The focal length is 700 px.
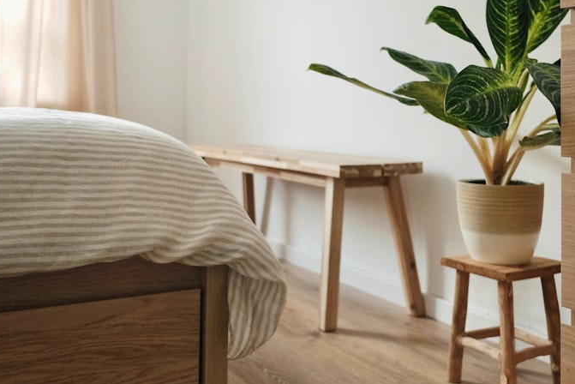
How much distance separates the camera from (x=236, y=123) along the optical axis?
3.43 metres

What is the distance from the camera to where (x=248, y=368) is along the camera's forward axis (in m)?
1.71

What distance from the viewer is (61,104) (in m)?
3.40

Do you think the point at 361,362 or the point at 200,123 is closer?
the point at 361,362

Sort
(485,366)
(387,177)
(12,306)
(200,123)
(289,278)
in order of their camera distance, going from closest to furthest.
(12,306)
(485,366)
(387,177)
(289,278)
(200,123)

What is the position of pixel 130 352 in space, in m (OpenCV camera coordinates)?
(-0.25, 0.26, 1.15)

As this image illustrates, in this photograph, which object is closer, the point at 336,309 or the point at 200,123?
the point at 336,309

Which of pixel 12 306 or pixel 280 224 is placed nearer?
pixel 12 306

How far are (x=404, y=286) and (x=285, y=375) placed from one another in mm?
656

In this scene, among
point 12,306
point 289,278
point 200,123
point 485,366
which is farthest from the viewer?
point 200,123

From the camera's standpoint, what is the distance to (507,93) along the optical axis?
4.08ft

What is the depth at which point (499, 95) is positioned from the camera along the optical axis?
4.02 ft

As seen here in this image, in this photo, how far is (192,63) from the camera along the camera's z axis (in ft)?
12.6

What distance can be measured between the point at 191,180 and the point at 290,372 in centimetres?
70

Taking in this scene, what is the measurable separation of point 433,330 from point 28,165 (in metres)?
1.33

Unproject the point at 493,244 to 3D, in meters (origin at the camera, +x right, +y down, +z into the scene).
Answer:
(0.46, 0.12, 1.55)

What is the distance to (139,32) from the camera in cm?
373

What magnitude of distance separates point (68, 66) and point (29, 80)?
192 millimetres

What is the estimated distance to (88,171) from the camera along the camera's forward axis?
1088 millimetres

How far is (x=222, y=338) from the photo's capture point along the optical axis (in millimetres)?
1225

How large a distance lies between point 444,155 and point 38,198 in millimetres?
1361

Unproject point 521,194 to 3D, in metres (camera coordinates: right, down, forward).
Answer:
(0.52, 0.00, 1.54)

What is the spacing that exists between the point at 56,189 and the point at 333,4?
5.97 ft
